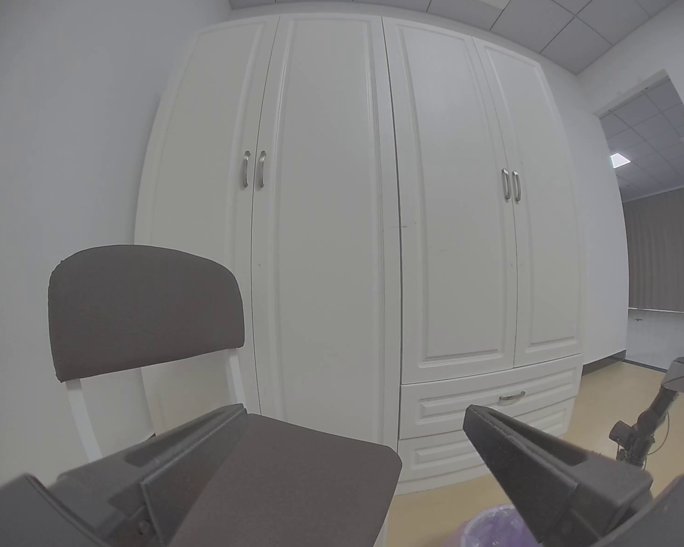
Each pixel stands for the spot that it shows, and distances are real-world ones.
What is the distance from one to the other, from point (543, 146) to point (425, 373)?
95.4 centimetres

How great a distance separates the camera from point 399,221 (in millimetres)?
641

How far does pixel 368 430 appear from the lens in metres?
0.609

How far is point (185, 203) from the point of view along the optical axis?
61.8 centimetres

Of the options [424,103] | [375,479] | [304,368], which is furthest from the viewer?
[424,103]

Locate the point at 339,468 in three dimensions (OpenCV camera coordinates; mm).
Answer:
(-6, 306, 307)

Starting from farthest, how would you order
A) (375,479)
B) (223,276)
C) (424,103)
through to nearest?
(424,103) > (223,276) > (375,479)

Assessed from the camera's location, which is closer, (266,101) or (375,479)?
(375,479)

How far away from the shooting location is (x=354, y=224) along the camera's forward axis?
0.634 meters

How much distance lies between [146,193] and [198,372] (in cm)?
57.1

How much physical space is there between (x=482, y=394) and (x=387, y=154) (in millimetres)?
790

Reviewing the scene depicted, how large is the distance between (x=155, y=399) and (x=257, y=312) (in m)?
0.466

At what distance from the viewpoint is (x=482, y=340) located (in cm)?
63.8

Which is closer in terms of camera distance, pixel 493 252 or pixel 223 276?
pixel 223 276

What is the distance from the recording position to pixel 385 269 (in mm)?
632

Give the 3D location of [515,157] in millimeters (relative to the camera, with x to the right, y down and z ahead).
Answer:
(597, -416, 673)

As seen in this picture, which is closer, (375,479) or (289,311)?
(375,479)

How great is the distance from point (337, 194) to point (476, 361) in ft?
2.095

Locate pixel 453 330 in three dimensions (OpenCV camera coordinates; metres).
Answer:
(0.320, 0.161, 0.636)

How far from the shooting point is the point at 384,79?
26.08 inches

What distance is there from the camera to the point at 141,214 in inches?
24.06

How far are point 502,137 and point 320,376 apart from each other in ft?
3.221

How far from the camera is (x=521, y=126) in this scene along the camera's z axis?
68.2cm
